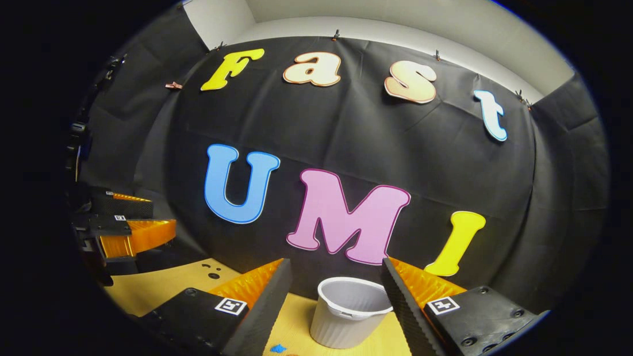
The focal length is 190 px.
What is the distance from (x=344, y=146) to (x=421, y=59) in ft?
1.679

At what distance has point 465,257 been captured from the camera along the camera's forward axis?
43.4 cm

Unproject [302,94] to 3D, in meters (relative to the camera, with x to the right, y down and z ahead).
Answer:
(-0.053, -0.305, 0.534)

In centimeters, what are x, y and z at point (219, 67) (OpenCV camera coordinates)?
(-46.0, -56.4, 60.2)

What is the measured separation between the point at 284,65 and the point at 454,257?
98.7 centimetres

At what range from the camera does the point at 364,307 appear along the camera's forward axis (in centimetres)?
39.8

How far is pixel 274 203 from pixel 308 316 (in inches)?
18.65

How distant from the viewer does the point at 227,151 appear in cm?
58.2

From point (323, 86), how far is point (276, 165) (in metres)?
0.321

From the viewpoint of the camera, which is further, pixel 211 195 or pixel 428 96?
pixel 211 195

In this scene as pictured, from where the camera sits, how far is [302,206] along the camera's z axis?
538 millimetres

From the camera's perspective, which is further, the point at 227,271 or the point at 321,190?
the point at 227,271

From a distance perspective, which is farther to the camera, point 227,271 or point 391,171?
point 227,271

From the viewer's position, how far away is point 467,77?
17.01 inches

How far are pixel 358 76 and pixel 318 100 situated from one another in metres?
0.168

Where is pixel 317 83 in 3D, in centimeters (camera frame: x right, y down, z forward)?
(-0.5, -34.7, 52.5)

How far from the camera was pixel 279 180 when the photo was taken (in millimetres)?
552

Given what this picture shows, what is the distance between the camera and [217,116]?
0.593m

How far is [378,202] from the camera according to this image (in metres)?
0.496

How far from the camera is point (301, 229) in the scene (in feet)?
1.784

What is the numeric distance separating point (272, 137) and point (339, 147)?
211 millimetres
